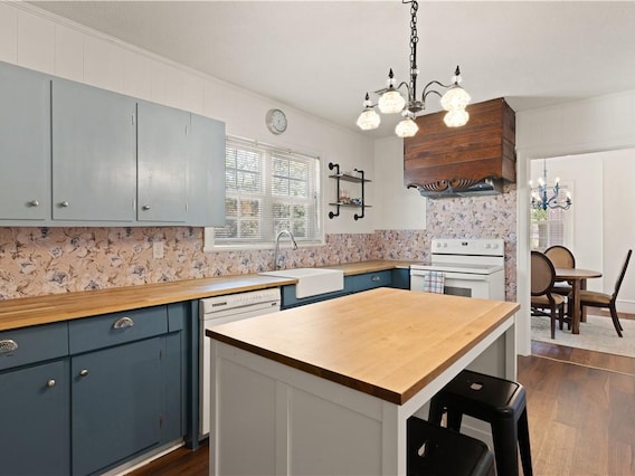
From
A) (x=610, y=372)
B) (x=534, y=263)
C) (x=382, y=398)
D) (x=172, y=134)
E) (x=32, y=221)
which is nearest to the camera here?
(x=382, y=398)

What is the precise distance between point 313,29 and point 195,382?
2151 millimetres

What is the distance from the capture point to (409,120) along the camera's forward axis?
1.77 metres

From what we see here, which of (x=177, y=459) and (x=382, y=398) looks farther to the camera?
(x=177, y=459)

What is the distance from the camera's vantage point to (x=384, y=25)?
208cm

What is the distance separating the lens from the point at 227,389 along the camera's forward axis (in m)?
1.38

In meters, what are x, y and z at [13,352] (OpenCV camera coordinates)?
(-1.21, 0.46, 1.50)

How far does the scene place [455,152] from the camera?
11.4 feet

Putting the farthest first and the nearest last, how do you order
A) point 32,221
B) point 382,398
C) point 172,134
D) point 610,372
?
point 610,372
point 172,134
point 32,221
point 382,398

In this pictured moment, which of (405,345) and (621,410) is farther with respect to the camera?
(621,410)

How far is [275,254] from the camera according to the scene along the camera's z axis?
3.38 metres

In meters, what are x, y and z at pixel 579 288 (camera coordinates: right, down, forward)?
(3.05, 0.59, 4.26)

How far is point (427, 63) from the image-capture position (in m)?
2.57

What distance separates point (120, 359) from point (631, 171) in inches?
269

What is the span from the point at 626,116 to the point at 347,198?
2.61m

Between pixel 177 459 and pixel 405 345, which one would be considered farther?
pixel 177 459

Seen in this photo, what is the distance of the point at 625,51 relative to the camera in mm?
2394

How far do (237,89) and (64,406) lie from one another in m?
2.46

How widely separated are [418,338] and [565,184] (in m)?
6.15

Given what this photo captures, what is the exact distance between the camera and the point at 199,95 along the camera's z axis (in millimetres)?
2797

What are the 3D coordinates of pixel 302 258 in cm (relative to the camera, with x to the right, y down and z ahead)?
(-15, 21, 368)

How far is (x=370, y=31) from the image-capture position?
7.09 feet

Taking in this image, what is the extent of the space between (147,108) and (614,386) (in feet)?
12.9
